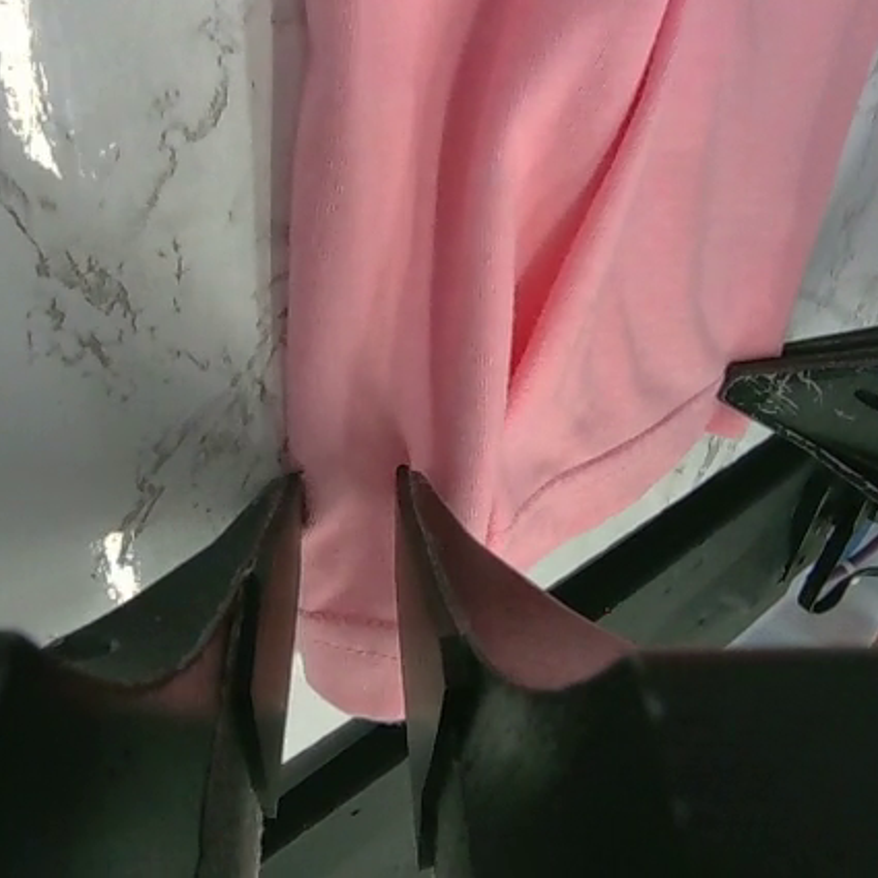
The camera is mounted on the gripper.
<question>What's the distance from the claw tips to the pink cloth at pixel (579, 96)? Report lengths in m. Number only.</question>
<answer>0.08</answer>
